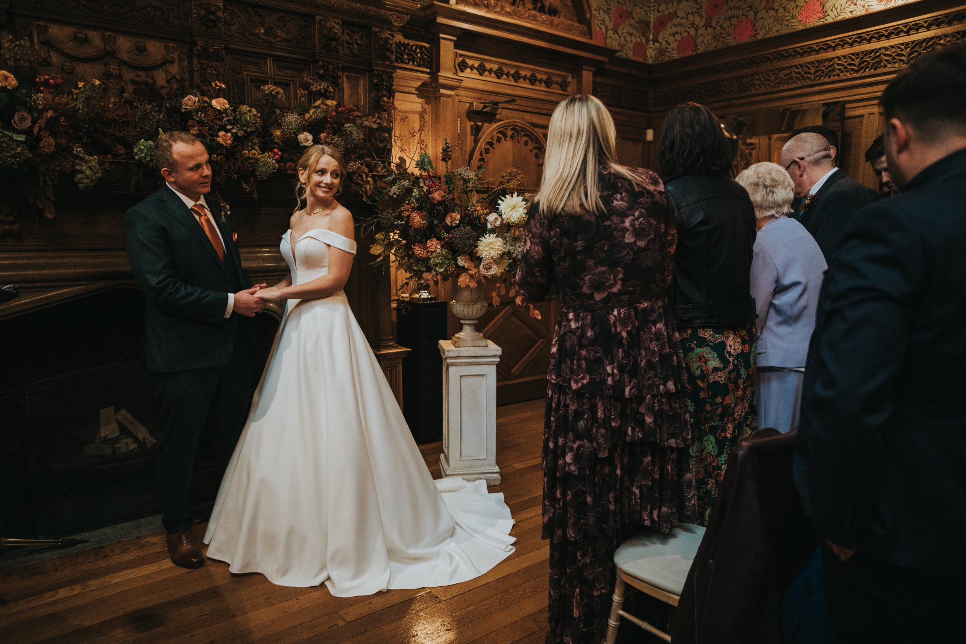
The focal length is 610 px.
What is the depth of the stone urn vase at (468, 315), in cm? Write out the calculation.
Edge pixels: (469, 286), (469, 347)
True size ~ 36.7 cm
Apparent size = 347 - 286 = 61 px
Distance = focal length * true size / apparent size = 610 * 36.7 / 61 = 367.0 cm
